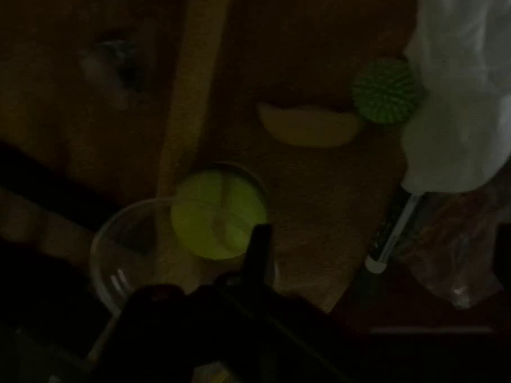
If this photo were rotated 180 degrees, which would then sit nearer the top edge, the yellow-green ball at pixel (x=219, y=204) or the green spiky ball at pixel (x=387, y=92)?
[A] the green spiky ball
[B] the yellow-green ball
B
Should the camera pan right to bring the white plastic bag at pixel (x=492, y=19) to the centre of the shot?
[A] yes
[B] no
A
Suppose the photo is turned upside down. Does the yellow-green ball at pixel (x=219, y=204) end up nearer the bottom than the green spiky ball at pixel (x=387, y=92)?
[A] yes
[B] no
B
